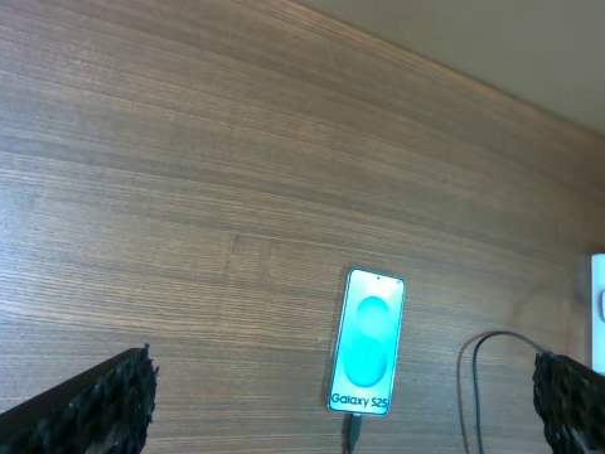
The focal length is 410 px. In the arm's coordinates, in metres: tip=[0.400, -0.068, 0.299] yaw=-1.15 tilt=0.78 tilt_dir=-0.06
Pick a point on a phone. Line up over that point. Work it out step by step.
Phone: pixel (361, 385)
Where the gripper would land: (207, 329)
Offset right in the image ≈ 0.156 m
Offset up in the image ≈ -0.056 m
Image right, in the arm's axes = (cos(yaw), sin(yaw)) = (cos(-1.15), sin(-1.15)) = (0.408, -0.913)
Image up, in the arm's axes = (-sin(yaw), cos(yaw)) = (0.913, 0.408)
Move = offset right × image right + offset up × image up = 0.156 × (0.408, -0.913) + (-0.056) × (0.913, 0.408) = (0.013, -0.165) m
Target = tip + move = (0.400, -0.068) + (0.013, -0.165) = (0.413, -0.233) m
Distance to move = √(0.013² + (-0.165)²) = 0.166 m
Lined up before the move (within 0.02 m)? 0.166 ≥ 0.02, so no
